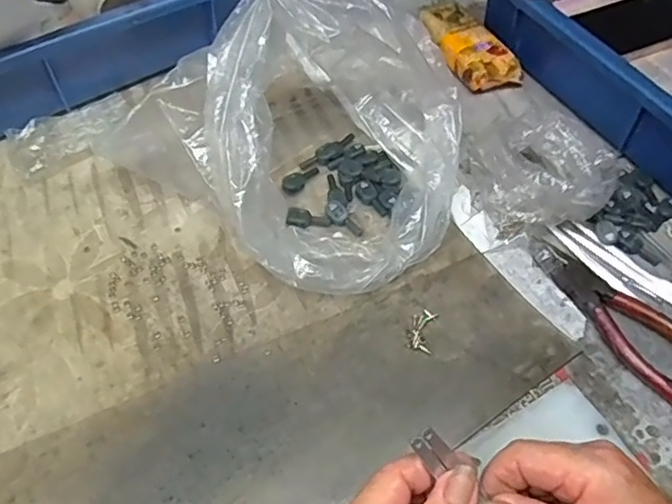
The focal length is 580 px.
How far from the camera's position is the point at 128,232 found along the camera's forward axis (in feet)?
1.446

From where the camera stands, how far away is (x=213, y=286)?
41.3cm

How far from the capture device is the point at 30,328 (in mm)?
392

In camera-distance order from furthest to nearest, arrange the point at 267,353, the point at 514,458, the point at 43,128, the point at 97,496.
the point at 43,128 > the point at 267,353 > the point at 97,496 > the point at 514,458

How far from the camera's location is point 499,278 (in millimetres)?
419

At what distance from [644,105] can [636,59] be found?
0.162 meters

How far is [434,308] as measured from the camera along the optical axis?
16.02 inches

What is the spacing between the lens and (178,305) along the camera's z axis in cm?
40.4

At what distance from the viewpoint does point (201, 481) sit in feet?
1.102

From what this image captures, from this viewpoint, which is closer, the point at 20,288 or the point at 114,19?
the point at 20,288

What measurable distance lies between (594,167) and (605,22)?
1.262 ft

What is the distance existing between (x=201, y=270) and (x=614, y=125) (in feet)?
1.158

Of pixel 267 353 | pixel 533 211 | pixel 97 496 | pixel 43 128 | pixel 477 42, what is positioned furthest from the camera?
pixel 477 42

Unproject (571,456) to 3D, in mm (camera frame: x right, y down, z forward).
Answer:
(105, 91, 260)

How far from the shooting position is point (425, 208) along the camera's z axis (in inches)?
16.36

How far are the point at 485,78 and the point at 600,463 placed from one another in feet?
1.185

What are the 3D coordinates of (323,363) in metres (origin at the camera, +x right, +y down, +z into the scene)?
(-0.008, 0.073, 0.381)

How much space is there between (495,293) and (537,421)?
0.314 ft

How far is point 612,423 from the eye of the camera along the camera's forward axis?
36.1cm

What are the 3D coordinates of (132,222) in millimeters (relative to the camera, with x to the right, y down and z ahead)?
(-156, -23, 446)

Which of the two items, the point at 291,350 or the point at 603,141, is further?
the point at 603,141

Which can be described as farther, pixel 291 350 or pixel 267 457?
pixel 291 350

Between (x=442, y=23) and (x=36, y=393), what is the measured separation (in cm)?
45.8
